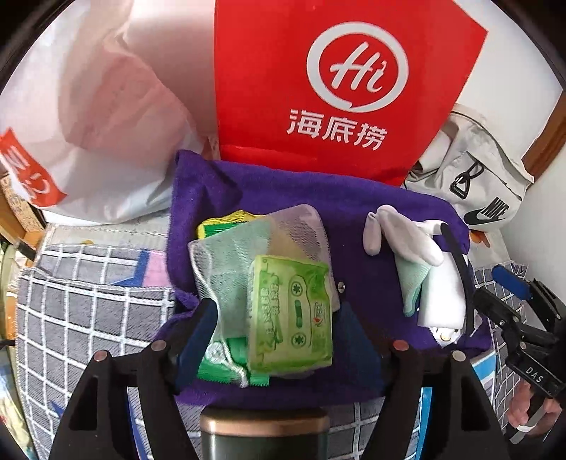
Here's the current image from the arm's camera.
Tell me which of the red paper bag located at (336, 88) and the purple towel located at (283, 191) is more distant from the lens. The purple towel is farther.
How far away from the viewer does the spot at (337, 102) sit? Its depth is about 150mm.
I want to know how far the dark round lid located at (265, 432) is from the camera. Approximately 90mm.
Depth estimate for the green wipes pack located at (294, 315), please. It's roughly 126mm from the lens.
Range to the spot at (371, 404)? Approximately 152mm.
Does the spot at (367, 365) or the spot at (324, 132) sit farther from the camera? The spot at (324, 132) is the farther one.
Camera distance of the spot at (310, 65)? The depth is 121mm.
